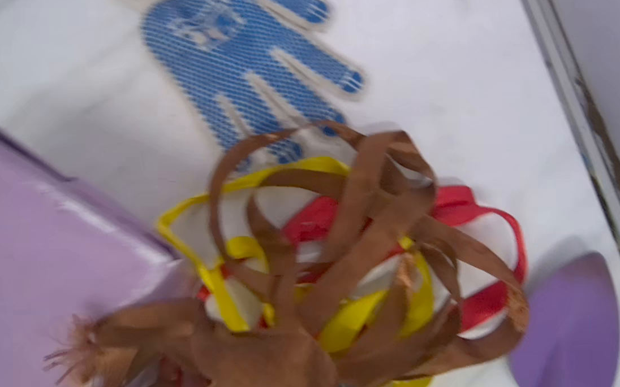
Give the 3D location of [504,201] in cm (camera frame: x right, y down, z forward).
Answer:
(14.7, 0.6, 28.0)

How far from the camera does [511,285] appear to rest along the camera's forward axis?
23.0 cm

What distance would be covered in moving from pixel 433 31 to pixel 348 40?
0.074 meters

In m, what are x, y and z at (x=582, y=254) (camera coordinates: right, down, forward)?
(0.201, 0.042, 0.268)

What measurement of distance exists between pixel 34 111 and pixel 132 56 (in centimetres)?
7.9

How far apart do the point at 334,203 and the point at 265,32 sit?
143 mm

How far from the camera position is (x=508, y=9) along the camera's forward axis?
0.329 metres

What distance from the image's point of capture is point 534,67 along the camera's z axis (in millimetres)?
313

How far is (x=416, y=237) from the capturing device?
0.808 ft

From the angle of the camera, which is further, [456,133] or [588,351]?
[456,133]

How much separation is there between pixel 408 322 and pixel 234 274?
111mm

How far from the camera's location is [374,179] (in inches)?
10.16

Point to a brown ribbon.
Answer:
(267,367)

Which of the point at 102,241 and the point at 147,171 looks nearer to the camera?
the point at 102,241

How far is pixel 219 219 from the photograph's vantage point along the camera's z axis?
248 mm

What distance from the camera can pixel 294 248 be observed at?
251mm

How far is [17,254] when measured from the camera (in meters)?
0.189

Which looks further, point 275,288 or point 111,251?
point 275,288
